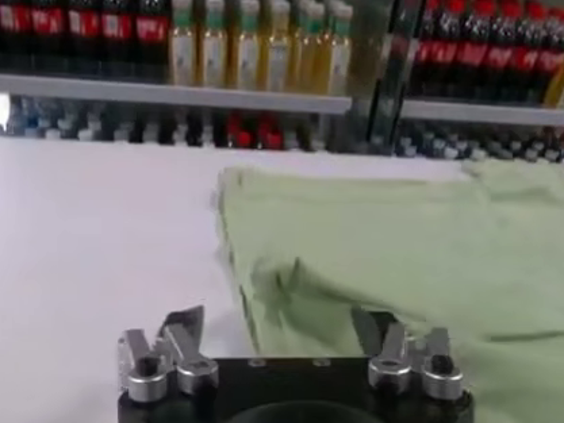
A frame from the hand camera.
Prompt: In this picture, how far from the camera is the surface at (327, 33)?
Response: 40.7 inches

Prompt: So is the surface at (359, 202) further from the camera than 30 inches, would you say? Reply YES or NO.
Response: NO

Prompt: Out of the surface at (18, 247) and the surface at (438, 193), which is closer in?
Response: the surface at (18, 247)

